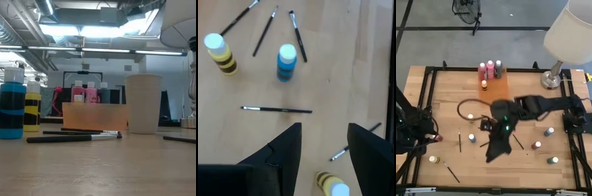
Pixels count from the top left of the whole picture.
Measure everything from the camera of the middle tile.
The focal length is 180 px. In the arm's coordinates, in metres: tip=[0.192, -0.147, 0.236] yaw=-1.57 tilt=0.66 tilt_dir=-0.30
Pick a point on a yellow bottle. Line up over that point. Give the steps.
Yellow bottle: pixel (332, 185)
Where the gripper would land: (285, 144)
Offset right in the picture ≈ 0.062 m
Offset up in the picture ≈ -0.061 m
Picture right, in the arm's axes = (cos(yaw), sin(yaw)) = (cos(-1.57), sin(-1.57)) = (0.001, -1.000)
Picture up, in the arm's axes = (-sin(yaw), cos(yaw)) = (1.000, 0.001)
Move = offset right × picture right + offset up × picture up = 0.062 × (0.001, -1.000) + (-0.061) × (1.000, 0.001) = (-0.061, -0.062) m
New position = tip + move = (0.192, -0.147) + (-0.061, -0.062) = (0.131, -0.209) m
Length of the move = √((-0.061)² + (-0.062)²) = 0.087 m
Already lined up (within 0.02 m)? 0.087 ≥ 0.02, so no
